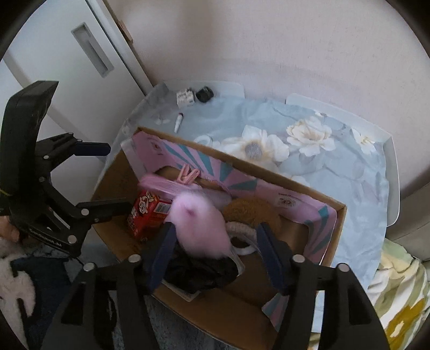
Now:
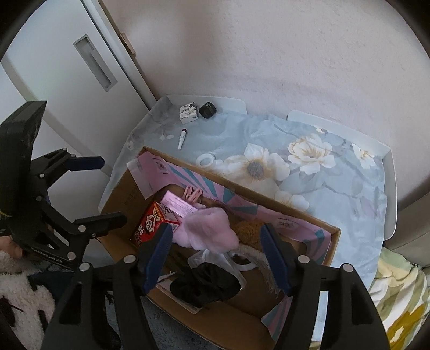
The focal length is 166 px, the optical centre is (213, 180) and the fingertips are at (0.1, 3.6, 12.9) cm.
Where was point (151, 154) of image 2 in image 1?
[145, 133]
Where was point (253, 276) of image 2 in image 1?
[252, 261]
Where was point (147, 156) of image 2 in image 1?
[142, 135]
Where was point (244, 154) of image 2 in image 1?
[242, 135]
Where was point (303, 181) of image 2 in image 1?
[303, 163]
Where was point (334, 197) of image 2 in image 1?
[335, 179]
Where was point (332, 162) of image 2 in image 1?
[332, 145]
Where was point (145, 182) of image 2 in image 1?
[139, 162]
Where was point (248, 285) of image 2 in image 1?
[247, 271]
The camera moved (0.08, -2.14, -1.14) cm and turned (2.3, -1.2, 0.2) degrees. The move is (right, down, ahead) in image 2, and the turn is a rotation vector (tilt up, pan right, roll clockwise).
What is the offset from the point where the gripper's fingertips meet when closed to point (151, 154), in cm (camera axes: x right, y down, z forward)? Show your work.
Same point in image 1: (145, 133)
Lens distortion: too large to triangulate
Depth ≈ 25.2 cm
Right of the camera ≈ -10.1 cm
Down from the camera ≈ -4.2 cm
Offset = (right, down, depth) − fingertips = (-10.1, -4.2, 25.2) − (0.1, 3.6, 12.9) = (-10.2, -7.8, 12.3) cm
Between the fingers? no
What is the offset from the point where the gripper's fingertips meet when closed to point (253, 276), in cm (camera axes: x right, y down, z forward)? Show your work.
Same point in image 1: (252, 261)
Lens distortion: too large to triangulate
Depth ≈ 21.1 cm
Right of the camera ≈ 5.9 cm
Down from the camera ≈ 14.2 cm
Offset = (right, down, depth) − fingertips = (5.9, 14.2, 21.1) − (0.1, 3.6, 12.9) = (5.8, 10.6, 8.2) cm
Between the fingers? no
